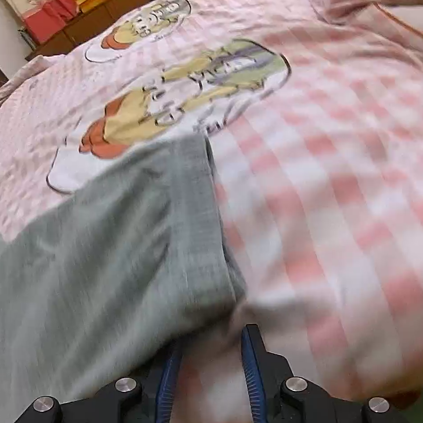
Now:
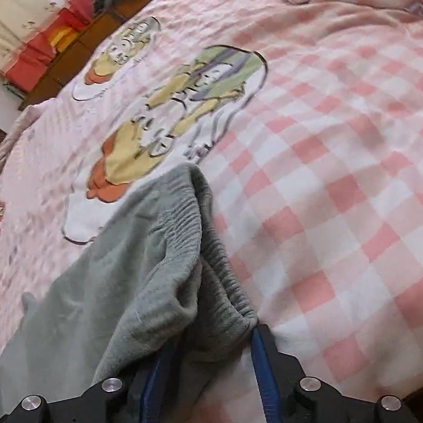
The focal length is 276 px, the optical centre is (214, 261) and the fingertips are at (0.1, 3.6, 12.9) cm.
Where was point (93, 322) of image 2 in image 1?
[68, 267]
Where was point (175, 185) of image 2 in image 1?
[189, 149]
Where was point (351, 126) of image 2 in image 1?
[360, 136]
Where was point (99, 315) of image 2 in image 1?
[76, 262]
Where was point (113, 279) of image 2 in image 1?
[100, 227]
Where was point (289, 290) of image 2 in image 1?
[280, 262]
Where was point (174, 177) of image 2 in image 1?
[189, 142]
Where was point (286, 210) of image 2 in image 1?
[290, 189]
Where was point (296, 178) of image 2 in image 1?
[303, 165]
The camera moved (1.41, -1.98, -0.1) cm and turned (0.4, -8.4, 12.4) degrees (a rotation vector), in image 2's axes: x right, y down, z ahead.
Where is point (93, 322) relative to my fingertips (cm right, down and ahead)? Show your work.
In image 1: (68, 267)
Lens distortion: too large to triangulate
Depth by eye ≈ 15.0 cm
Right of the camera ≈ -7.2 cm
Down from the camera ≈ 3.6 cm
Offset = (right, down, depth) - fingertips = (-7.2, 3.6, 15.0) - (0.1, 3.6, 12.9) = (-7.3, 0.0, 2.1) cm
Would the fingertips close on that exact spot? no
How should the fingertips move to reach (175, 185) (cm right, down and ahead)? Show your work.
In image 1: (189, 149)
Lens distortion: too large to triangulate
Depth by eye ≈ 15.3 cm
Right of the camera = (x - centre x) * depth / focal length = (175 - 214) * 15.3 / 276 = -2.2 cm
Down from the camera = (y - centre y) * depth / focal length = (185 - 261) * 15.3 / 276 = -4.2 cm
Offset = (right, down, depth) - fingertips = (-2.2, -4.2, 15.3) - (0.1, 3.6, 12.9) = (-2.3, -7.8, 2.4) cm
Would the fingertips close on that exact spot? no
